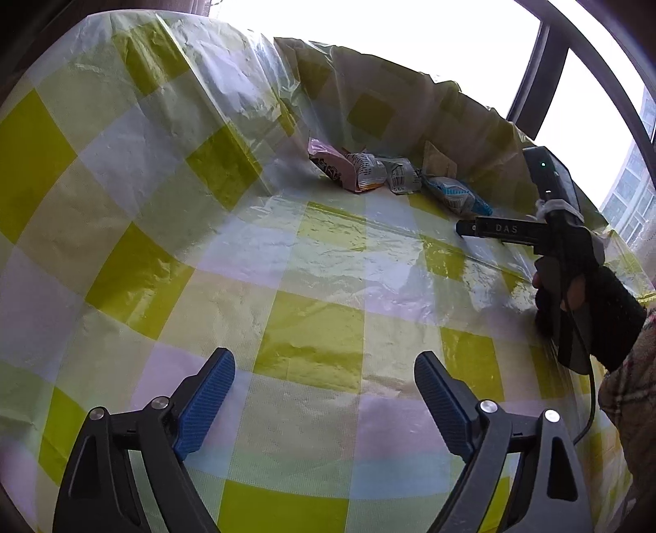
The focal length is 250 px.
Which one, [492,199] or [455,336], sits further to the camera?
[492,199]

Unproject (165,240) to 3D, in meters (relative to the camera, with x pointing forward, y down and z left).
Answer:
(0.139, -0.028, 0.102)

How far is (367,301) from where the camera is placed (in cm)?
16.3

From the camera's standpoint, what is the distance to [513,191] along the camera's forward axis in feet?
1.065

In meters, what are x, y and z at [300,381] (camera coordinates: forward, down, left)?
(0.119, 0.049, 0.011)

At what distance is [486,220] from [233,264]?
23.0 centimetres

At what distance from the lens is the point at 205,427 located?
7.4cm

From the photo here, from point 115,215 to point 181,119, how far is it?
76mm

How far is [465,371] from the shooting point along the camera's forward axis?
142 millimetres

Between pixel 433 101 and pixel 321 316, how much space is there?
1.162 feet

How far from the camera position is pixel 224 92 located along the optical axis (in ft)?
0.475

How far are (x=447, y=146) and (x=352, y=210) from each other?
0.232m

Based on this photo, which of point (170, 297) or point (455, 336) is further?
point (455, 336)

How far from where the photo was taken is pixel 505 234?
0.627ft

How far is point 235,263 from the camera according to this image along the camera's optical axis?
0.158 metres

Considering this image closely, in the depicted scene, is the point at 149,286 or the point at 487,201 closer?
the point at 149,286

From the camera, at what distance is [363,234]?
0.210 metres

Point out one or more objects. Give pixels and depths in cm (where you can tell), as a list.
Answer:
- bright window (410, 37)
- blue packet (455, 194): 27.8 cm
